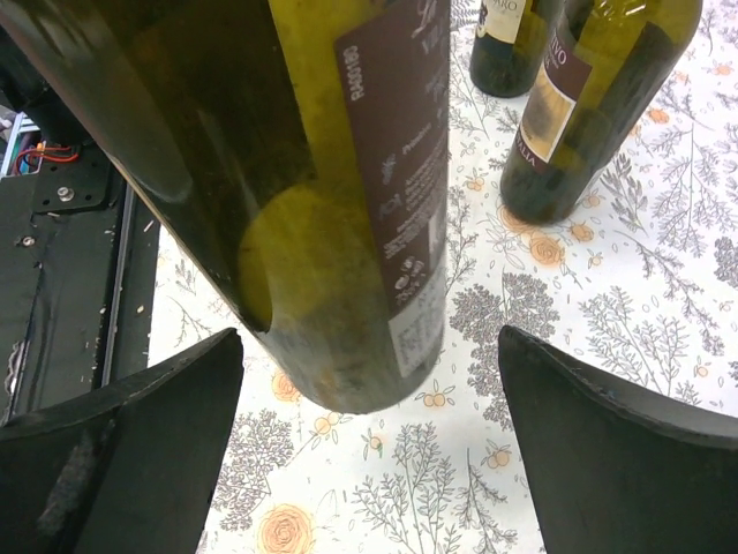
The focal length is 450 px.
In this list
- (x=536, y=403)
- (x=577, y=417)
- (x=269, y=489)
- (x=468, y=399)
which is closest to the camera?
(x=577, y=417)

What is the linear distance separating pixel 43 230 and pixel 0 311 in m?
0.081

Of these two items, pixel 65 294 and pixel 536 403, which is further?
pixel 65 294

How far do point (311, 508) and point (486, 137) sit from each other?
0.371 meters

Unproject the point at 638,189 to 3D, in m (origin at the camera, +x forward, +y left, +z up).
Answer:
(0.426, -0.252, 0.087)

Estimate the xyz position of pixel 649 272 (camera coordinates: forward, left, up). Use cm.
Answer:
(39.0, -24.0, 0.8)

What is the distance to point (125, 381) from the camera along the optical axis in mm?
99

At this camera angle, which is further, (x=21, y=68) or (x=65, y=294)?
(x=65, y=294)

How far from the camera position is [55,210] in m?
0.422

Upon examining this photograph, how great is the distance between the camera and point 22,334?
377 mm

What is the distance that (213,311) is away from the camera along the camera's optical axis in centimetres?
38.5

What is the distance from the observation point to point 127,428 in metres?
0.080

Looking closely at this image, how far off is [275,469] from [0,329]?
267 millimetres

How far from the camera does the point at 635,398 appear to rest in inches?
3.37

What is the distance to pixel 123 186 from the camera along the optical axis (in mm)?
444

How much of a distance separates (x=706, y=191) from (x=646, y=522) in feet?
1.521

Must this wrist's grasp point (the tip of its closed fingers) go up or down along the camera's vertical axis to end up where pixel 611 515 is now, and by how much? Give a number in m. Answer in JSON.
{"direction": "down", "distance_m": 0.022}

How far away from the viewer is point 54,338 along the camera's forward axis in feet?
1.238

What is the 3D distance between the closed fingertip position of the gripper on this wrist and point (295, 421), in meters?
0.223

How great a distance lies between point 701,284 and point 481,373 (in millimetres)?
211

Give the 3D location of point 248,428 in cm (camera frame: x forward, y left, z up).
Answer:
(34.4, 9.6, -11.2)

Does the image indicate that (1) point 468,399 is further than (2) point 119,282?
No

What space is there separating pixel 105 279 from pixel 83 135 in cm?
15.2

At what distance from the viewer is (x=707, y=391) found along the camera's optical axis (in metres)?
0.347

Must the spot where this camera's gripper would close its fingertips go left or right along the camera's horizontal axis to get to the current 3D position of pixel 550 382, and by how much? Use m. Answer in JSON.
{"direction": "right", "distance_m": 0.044}

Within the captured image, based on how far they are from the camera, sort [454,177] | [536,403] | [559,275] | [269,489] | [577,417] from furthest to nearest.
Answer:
[454,177] → [559,275] → [269,489] → [536,403] → [577,417]

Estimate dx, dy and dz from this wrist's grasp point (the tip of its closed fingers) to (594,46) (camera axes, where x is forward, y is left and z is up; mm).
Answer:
(107, -128, 154)
